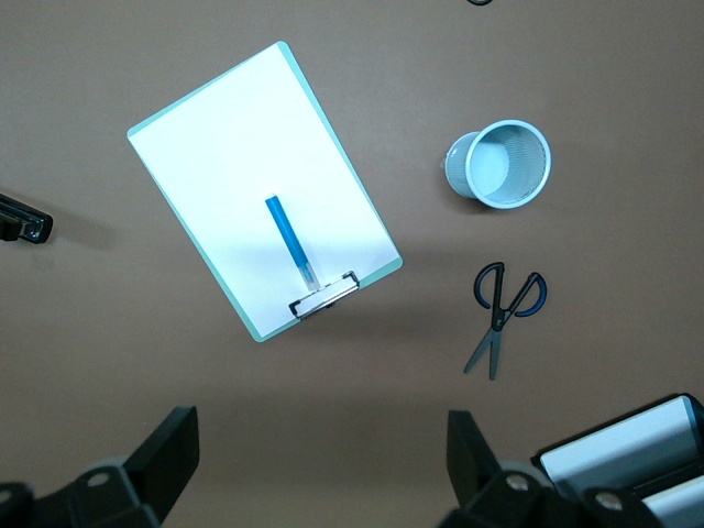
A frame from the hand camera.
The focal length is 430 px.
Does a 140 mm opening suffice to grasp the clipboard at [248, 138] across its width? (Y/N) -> N
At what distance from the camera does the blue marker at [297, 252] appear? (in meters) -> 0.532 m
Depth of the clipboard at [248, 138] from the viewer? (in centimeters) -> 51.7 cm
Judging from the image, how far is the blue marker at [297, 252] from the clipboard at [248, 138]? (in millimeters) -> 151 mm
